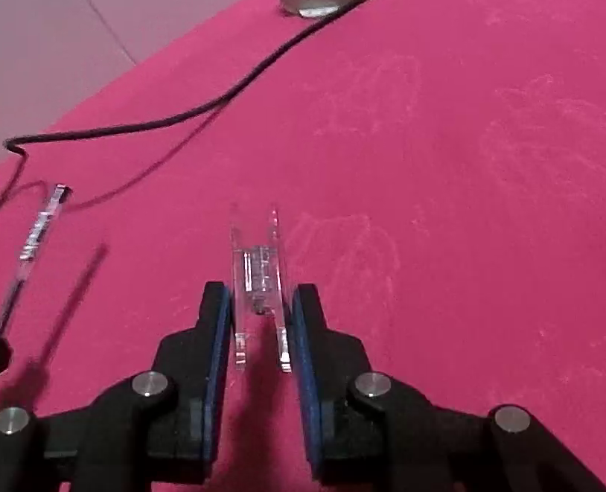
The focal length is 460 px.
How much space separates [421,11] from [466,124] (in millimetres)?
108

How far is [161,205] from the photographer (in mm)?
245

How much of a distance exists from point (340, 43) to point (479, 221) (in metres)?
0.159

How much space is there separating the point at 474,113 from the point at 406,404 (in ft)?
0.509

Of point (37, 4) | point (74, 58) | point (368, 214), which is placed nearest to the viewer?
point (368, 214)

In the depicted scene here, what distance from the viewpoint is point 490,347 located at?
0.453ft

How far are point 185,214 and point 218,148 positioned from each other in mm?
47

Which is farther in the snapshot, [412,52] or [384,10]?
[384,10]

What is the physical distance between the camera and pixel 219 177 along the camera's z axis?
9.38 inches

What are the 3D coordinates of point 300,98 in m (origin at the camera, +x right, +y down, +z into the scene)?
(-0.001, -0.082, 0.248)

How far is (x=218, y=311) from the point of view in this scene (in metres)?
0.109

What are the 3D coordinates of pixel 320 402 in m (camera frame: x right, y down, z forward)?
(0.003, 0.028, 0.079)

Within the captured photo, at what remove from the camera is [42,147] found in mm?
369

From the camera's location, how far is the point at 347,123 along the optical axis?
8.72 inches

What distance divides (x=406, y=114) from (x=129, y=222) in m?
0.161

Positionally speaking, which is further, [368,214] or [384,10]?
[384,10]

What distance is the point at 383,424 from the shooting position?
0.074 metres

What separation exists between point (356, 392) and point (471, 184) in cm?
12.1

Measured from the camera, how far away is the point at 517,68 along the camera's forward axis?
7.61 inches

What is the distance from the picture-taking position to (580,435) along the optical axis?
0.110 meters

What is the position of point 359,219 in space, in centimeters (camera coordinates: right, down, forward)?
(2.3, -1.0, 18.7)

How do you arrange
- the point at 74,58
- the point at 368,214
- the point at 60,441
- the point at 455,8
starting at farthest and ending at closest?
the point at 74,58, the point at 455,8, the point at 368,214, the point at 60,441

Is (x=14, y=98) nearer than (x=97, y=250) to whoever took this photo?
No
